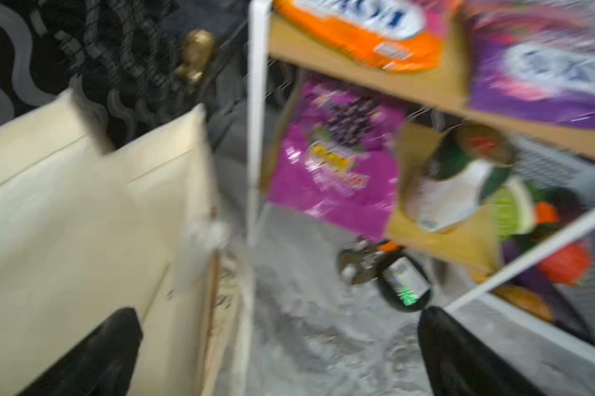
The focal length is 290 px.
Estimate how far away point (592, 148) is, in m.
0.20
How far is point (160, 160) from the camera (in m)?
0.22
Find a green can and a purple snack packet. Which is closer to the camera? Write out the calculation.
Green can: at (469, 165), depth: about 25.7 cm
Purple snack packet: at (336, 176), depth: about 30.7 cm
Compare the depths: 25.7 < 30.7
Answer: green can
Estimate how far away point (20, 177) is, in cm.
20.7
